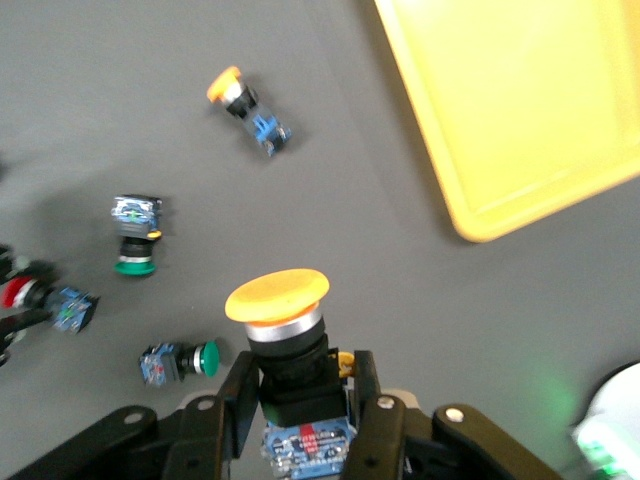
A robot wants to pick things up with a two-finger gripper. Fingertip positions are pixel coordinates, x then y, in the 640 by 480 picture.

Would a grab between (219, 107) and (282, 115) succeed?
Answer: No

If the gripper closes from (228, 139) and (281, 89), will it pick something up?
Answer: Yes

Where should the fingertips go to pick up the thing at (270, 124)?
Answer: [[236, 132], [272, 95]]

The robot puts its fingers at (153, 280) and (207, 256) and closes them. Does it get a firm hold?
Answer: No

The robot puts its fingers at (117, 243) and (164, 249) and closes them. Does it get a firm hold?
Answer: Yes

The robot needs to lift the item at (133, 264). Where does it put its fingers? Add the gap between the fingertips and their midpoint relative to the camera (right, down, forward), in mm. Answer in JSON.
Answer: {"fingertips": [[105, 245], [183, 219]], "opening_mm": 87, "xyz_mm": [-187, -9, 402]}

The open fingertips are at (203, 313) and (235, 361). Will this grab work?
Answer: No

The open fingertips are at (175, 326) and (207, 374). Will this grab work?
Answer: Yes

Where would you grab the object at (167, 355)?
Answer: [[177, 333], [187, 377]]

